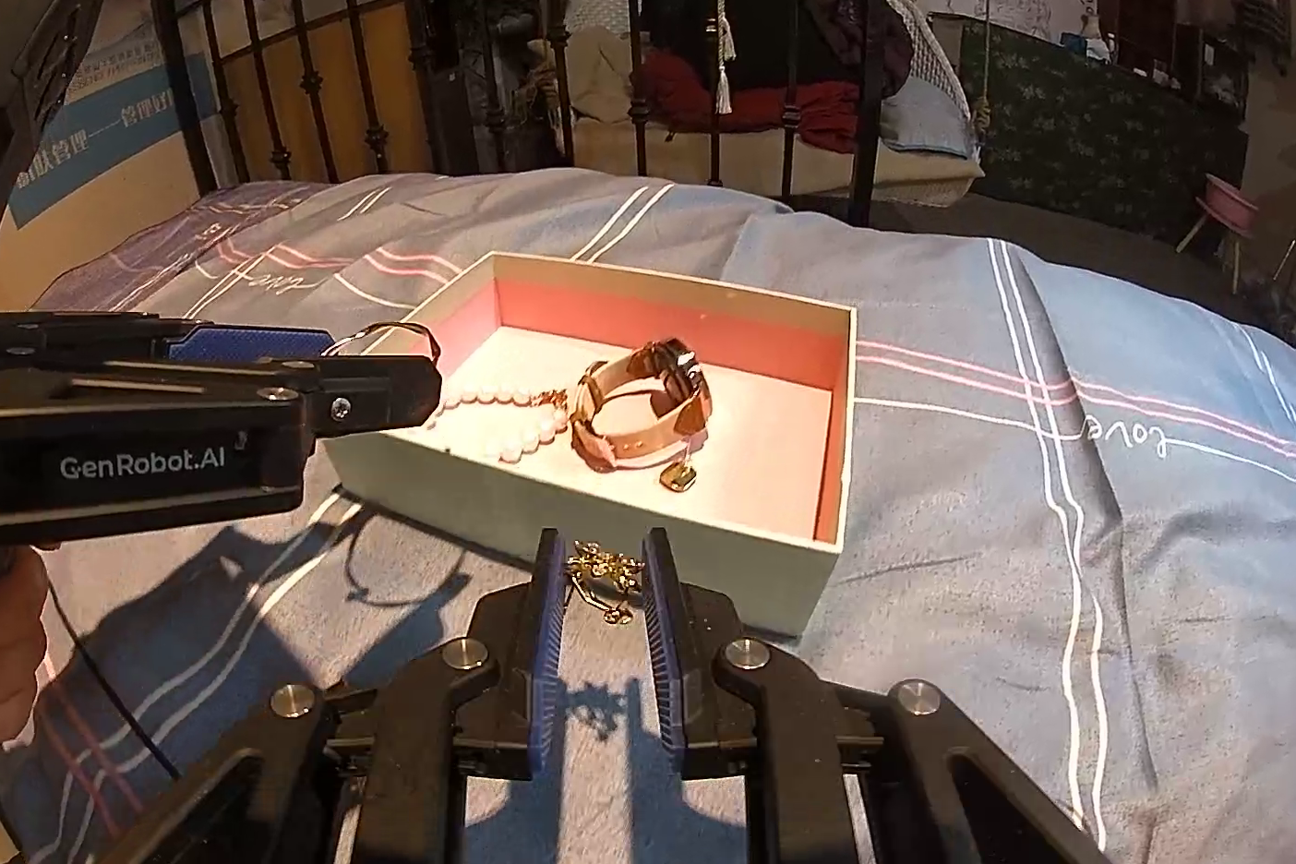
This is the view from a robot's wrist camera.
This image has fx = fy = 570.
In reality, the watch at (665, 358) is 5.9 cm wide.
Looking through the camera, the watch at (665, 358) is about 24.9 cm away.
